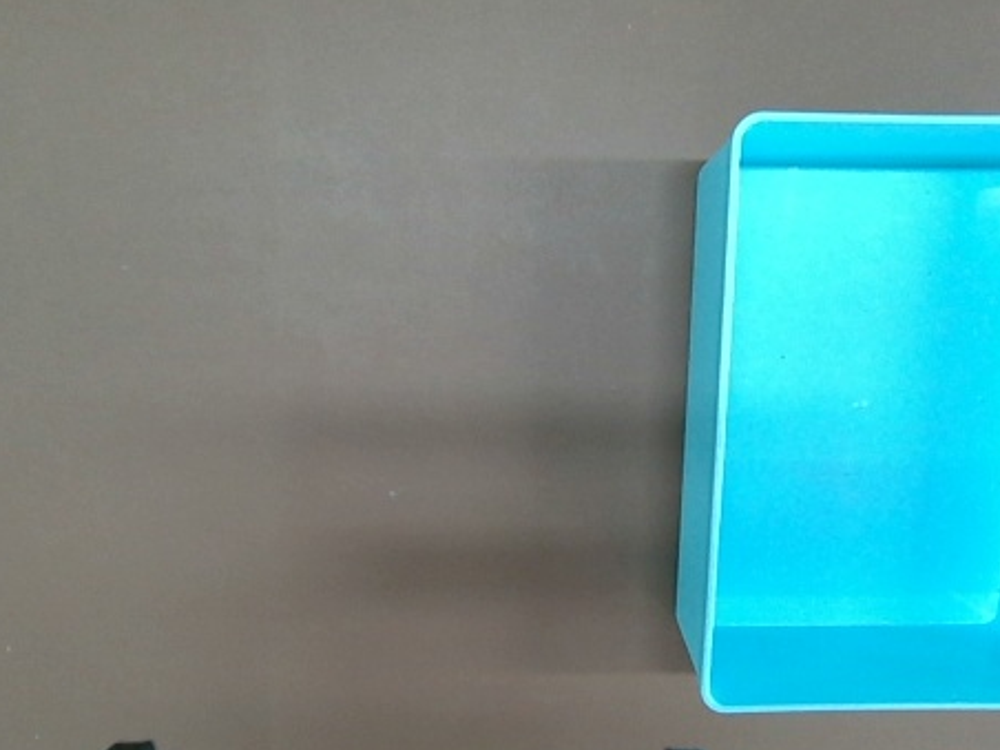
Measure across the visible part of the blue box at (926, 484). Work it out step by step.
True span ≈ 31.9 cm
Endpoints: (925, 705), (929, 117)
Span in pixels = √((929 − 925)² + (705 − 117)²) = 588 px
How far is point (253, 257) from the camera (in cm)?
52.8
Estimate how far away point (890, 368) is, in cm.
54.2
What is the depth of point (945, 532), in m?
0.563
